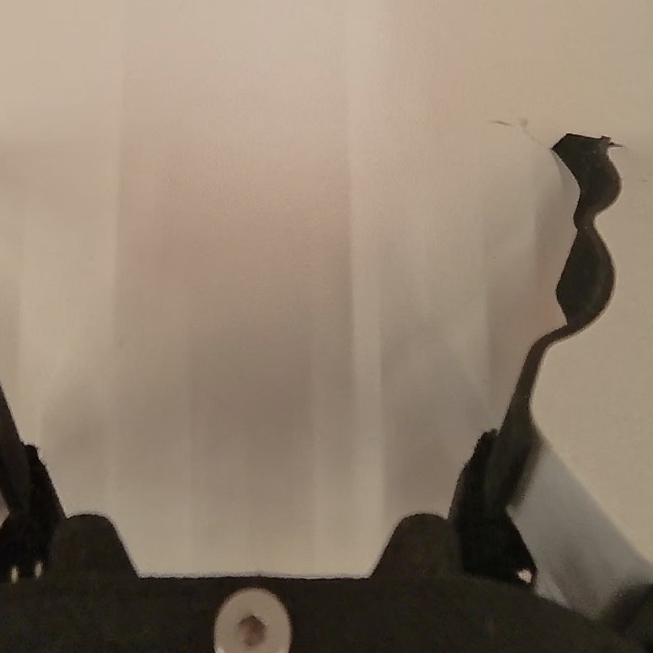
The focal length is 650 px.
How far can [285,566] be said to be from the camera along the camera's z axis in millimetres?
144

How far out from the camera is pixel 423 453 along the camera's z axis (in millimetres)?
145

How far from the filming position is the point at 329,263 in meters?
0.142

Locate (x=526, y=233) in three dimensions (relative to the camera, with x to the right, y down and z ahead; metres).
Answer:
(0.043, -0.021, 0.145)

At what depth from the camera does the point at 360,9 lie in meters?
0.139

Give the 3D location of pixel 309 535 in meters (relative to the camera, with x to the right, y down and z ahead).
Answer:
(-0.005, 0.040, 0.144)

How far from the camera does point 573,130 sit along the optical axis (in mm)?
145

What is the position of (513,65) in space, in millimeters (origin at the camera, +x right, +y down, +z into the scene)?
(42, -59, 143)

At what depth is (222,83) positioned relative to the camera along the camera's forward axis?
0.451 ft

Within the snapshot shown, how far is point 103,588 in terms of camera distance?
0.183ft

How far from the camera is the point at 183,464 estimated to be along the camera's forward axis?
14.1 centimetres

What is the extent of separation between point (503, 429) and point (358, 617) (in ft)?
0.117

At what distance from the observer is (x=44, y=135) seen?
0.441 feet

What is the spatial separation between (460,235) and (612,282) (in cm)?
5.3
